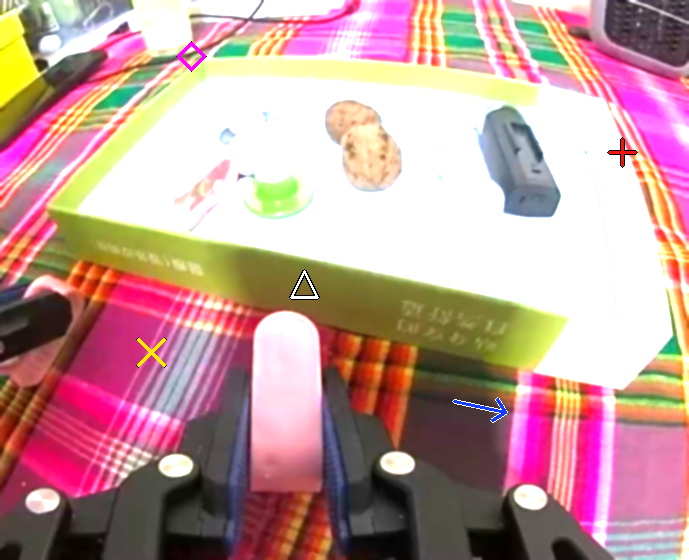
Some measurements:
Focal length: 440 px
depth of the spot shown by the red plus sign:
162 millimetres
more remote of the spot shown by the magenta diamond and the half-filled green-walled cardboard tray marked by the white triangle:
the spot shown by the magenta diamond
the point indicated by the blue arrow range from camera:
132 millimetres
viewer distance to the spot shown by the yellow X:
151 millimetres
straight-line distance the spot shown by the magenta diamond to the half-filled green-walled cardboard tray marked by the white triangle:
310 millimetres
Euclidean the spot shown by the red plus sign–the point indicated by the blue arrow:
127 millimetres
